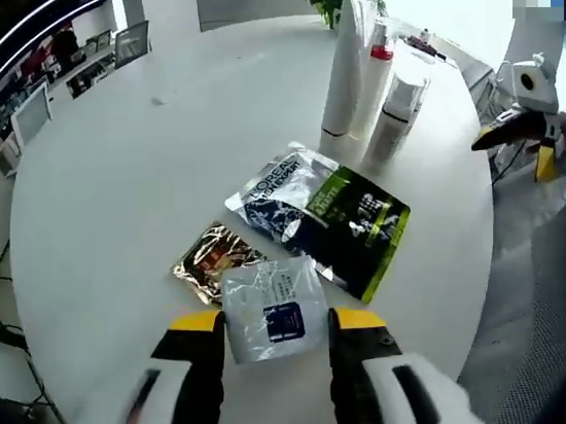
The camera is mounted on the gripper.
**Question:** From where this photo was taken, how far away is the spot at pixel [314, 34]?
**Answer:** roughly 0.624 meters

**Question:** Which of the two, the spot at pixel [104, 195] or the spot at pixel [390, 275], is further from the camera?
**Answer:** the spot at pixel [104, 195]

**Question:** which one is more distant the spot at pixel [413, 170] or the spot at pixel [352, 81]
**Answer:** the spot at pixel [413, 170]

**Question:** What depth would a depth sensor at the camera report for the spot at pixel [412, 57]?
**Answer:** roughly 0.618 meters

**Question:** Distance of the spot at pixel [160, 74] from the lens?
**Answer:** roughly 0.412 meters

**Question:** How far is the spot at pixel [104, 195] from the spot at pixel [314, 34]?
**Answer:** roughly 0.858 meters

